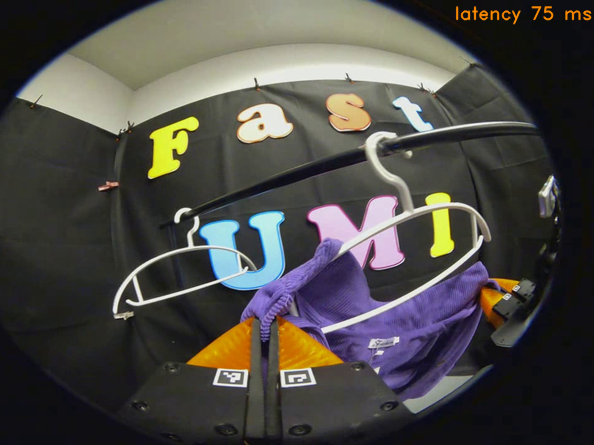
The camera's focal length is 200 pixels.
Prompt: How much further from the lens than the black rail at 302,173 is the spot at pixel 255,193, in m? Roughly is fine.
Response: 0.04

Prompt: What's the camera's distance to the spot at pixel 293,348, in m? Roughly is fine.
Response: 0.09

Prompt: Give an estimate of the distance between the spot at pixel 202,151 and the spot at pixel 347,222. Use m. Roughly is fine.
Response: 0.66

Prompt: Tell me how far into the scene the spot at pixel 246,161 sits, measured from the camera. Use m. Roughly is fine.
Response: 0.72

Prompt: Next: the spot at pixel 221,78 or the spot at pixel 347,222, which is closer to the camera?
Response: spot at pixel 347,222

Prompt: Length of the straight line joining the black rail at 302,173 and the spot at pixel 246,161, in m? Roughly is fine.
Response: 0.58

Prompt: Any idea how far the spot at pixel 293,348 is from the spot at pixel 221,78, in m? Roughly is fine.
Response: 1.33

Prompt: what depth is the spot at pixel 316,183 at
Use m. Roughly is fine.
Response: 0.70

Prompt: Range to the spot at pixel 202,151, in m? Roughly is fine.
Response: 0.71

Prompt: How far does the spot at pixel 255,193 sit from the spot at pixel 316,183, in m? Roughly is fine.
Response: 0.47

